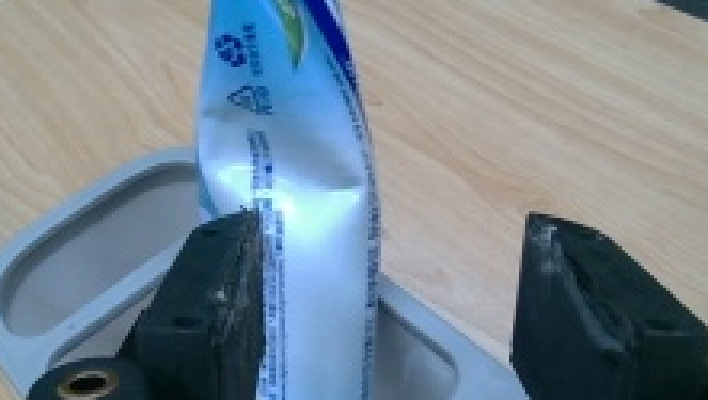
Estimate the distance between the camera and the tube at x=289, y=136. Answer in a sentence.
Its depth is about 13.7 centimeters.
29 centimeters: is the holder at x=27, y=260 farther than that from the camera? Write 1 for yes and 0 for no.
0
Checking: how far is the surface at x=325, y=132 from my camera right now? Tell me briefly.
13.6 centimeters from the camera.
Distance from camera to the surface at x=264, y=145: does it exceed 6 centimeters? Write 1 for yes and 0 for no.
1
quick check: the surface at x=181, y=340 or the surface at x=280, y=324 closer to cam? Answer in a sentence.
The surface at x=181, y=340 is closest.
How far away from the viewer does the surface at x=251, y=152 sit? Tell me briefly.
14.2 centimeters, roughly.
